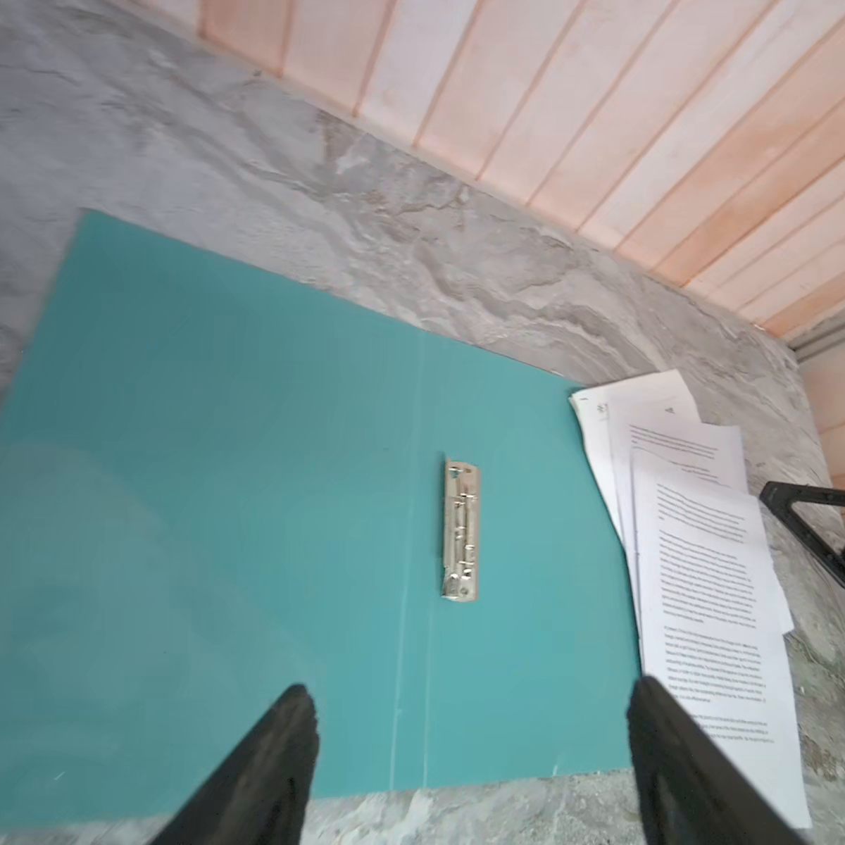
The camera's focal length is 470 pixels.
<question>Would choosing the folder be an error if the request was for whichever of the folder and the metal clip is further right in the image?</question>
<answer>yes</answer>
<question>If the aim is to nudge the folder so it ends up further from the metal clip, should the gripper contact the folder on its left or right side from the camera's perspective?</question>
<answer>right</answer>
